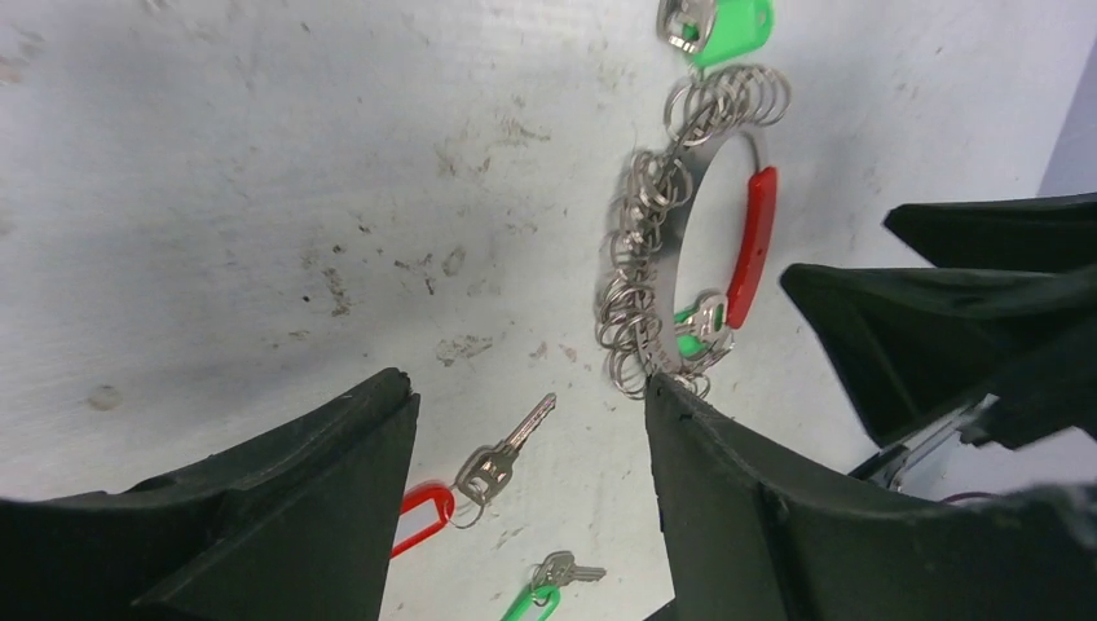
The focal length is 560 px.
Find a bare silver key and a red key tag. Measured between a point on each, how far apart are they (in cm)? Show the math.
Bare silver key: at (485, 472), depth ≈ 22.4 cm
Red key tag: at (428, 505), depth ≈ 20.9 cm
Difference in the image plane ≈ 2.1 cm
Depth difference = 22.4 − 20.9 = 1.5 cm
Straight-line distance = √(difference in the image plane² + depth difference²) = √(2.1² + 1.5²) = 2.6 cm
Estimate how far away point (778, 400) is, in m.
0.361
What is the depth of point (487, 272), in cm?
19.3
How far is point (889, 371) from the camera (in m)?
0.211
